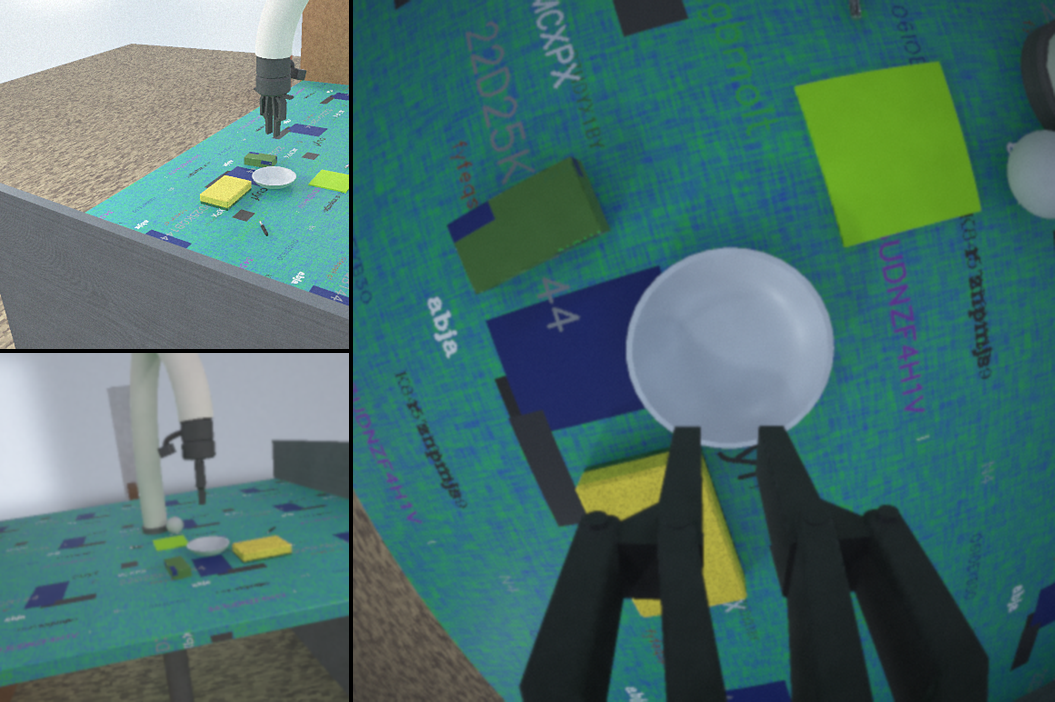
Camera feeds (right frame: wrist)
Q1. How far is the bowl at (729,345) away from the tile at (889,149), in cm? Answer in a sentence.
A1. A string stretched from the bowl at (729,345) to the tile at (889,149) would measure 13.8 centimetres.

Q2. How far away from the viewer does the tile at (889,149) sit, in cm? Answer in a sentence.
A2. The tile at (889,149) lies at roughly 21.9 centimetres from the camera.

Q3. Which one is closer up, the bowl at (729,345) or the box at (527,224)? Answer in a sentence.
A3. Comparing the bowl at (729,345) with the box at (527,224), the nearer to the camera is the box.

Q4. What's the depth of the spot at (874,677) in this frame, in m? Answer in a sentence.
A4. Measured from the camera, the spot at (874,677) is 0.339 metres away.

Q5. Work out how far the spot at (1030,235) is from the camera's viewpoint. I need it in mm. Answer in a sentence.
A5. The spot at (1030,235) lies at roughly 233 millimetres from the camera.

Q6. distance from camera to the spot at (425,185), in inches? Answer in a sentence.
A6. Measured from the camera, the spot at (425,185) is 8.9 inches away.

